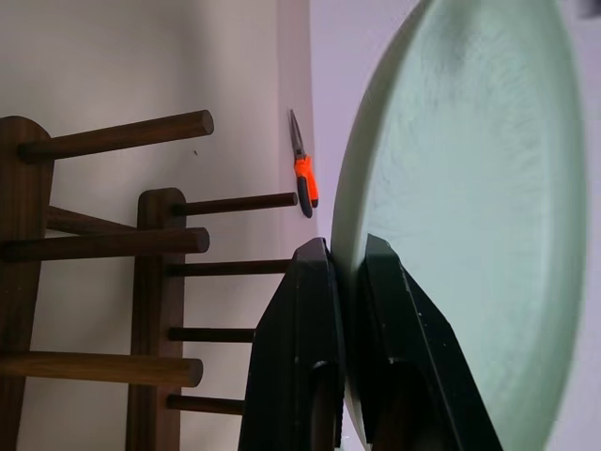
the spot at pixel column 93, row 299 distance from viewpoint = 17.8 cm
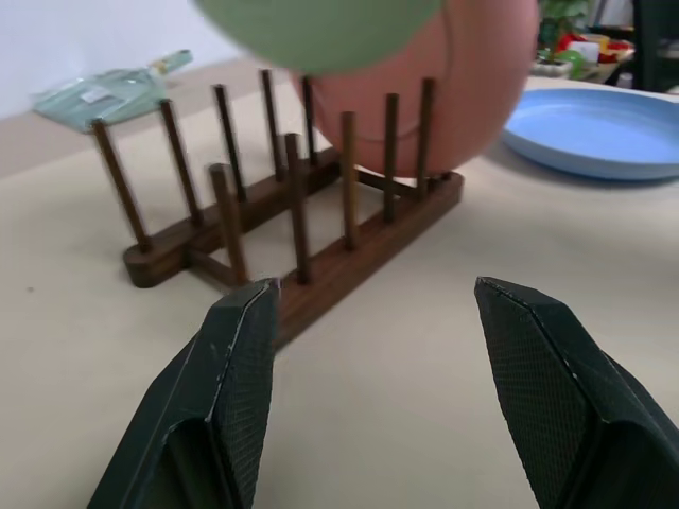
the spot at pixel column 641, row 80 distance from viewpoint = 100.3 cm
